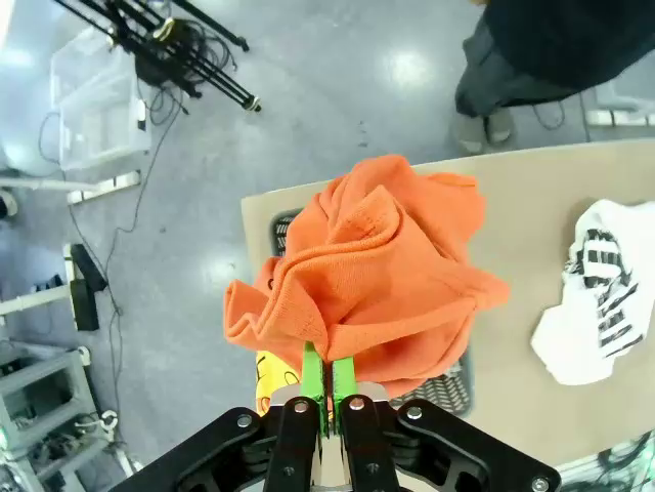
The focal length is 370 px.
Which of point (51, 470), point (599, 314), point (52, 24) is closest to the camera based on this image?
point (599, 314)

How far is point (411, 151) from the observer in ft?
4.50

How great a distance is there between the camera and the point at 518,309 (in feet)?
1.72

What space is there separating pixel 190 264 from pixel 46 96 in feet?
4.98

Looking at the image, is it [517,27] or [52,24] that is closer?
[517,27]

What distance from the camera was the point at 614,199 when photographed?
0.48m

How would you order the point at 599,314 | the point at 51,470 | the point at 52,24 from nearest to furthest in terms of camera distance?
the point at 599,314, the point at 51,470, the point at 52,24

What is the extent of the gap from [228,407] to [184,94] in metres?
1.47

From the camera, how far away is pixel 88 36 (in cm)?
146.5

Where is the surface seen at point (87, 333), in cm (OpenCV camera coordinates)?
(-133.7, 48.1, 172.8)

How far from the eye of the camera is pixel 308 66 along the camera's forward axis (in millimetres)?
1406

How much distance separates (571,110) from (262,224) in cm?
147.6

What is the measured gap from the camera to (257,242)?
586 millimetres

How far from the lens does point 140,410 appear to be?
1.71m

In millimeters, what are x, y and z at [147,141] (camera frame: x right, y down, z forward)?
(-835, -491, 1542)

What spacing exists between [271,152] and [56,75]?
1.37 m

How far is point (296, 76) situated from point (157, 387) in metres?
1.63

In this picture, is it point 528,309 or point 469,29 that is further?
point 469,29

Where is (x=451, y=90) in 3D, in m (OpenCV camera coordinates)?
(0.494, -0.619, 1.321)

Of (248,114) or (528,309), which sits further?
(248,114)

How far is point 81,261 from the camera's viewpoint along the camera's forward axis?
162.2cm

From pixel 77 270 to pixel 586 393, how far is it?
2133 millimetres

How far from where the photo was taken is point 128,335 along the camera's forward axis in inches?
65.81
